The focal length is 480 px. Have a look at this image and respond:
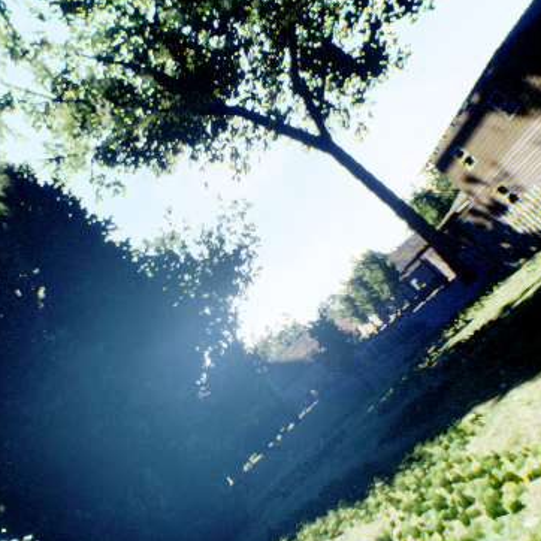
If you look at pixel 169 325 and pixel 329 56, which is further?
pixel 169 325

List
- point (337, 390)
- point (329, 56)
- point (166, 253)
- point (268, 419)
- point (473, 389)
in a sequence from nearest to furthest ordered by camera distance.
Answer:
point (473, 389)
point (329, 56)
point (268, 419)
point (337, 390)
point (166, 253)

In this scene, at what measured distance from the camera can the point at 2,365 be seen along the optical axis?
12.6 meters

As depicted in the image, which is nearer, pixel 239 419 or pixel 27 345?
pixel 27 345

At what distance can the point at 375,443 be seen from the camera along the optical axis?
802 centimetres

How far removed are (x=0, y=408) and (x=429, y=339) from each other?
42.2 feet

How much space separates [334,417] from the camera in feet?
87.1

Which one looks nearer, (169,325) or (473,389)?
(473,389)

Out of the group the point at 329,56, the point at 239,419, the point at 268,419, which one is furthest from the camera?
the point at 268,419

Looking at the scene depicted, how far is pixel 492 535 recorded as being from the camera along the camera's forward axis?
2956 mm

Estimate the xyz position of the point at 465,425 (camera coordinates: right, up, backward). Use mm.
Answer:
(2083, -1692, -5178)

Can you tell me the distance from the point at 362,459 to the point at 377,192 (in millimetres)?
16941

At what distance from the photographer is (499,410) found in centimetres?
484

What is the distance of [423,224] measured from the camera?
22.1 m

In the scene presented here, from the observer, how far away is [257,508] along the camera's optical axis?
40.8ft

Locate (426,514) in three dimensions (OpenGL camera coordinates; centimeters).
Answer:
(127, -201, -383)

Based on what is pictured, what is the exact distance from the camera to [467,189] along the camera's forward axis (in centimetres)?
3376

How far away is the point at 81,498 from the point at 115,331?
1481cm

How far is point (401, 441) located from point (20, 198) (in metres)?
29.2

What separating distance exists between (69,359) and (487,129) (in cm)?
2597

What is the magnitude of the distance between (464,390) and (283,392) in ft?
194

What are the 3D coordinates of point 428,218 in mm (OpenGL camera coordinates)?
(16538, 5116, -53180)

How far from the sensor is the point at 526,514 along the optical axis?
9.47ft
